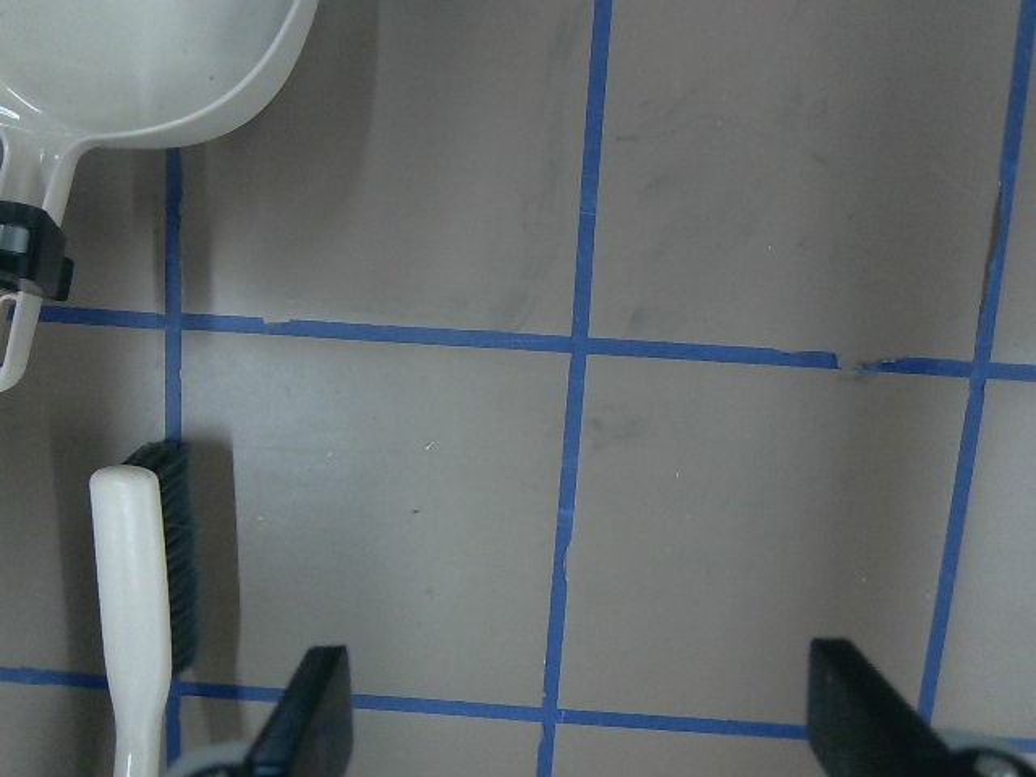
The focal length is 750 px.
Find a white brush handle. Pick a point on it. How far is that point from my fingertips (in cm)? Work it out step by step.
Where the fingertips would meet: pixel (577, 661), depth ≈ 16.0 cm
White brush handle: pixel (123, 492), depth ≈ 41.3 cm
Forward = object depth - fingertip depth = 41.3 - 16.0 = 25.3 cm
Right of the fingertips ≈ -23.0 cm
Down from the fingertips ≈ -0.2 cm
Total distance = √(forward² + right² + down²) = √(25.3² + (-23.0)² + (-0.2)²) = 34.2 cm
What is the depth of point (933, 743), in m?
0.111
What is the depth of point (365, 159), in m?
0.437
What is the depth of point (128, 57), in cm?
42.8
